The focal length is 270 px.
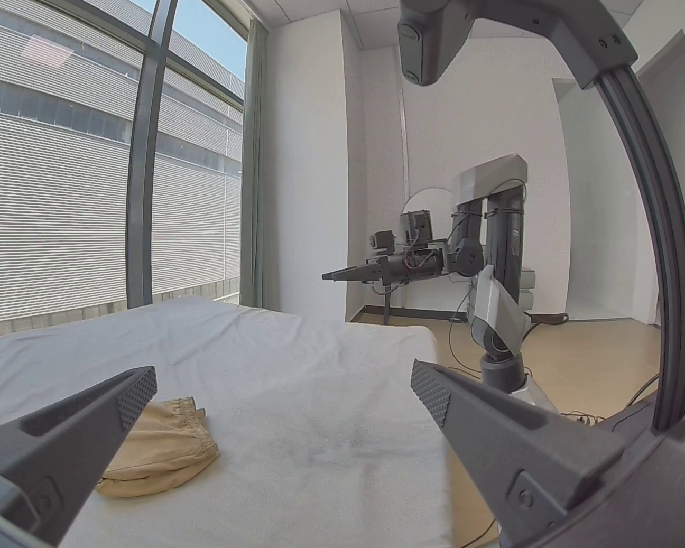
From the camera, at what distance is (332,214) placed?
2.144 m

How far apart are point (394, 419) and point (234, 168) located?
2.140 metres

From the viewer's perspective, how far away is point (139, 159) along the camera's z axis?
116.3 centimetres

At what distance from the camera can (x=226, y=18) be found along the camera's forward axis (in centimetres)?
165.5

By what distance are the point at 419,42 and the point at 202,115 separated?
207.8 centimetres

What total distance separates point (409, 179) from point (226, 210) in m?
1.785

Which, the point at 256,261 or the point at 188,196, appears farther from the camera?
the point at 256,261

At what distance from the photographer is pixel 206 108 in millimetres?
1660

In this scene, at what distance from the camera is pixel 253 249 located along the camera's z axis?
214.9 cm

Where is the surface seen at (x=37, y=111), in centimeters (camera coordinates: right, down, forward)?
(-133.3, -69.6, 59.2)

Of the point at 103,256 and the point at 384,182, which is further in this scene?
the point at 384,182

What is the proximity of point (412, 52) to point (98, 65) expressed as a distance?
1.737 m

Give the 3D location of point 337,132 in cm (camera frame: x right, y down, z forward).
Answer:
(-0.6, -112.6, 204.0)

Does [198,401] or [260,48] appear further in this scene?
[260,48]

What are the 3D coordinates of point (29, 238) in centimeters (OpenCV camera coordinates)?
(-132.7, -10.1, 68.7)

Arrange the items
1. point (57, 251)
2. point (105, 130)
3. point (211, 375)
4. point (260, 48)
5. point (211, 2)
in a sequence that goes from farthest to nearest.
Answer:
point (260, 48)
point (211, 2)
point (105, 130)
point (57, 251)
point (211, 375)

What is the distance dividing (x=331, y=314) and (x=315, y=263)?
1.432ft

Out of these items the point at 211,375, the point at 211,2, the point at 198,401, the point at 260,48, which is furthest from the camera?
the point at 260,48

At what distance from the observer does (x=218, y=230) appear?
1.919 metres

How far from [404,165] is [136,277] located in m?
2.516

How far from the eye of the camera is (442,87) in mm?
2428

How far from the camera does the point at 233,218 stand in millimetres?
2093

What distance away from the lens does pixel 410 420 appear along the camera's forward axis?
24.85 inches
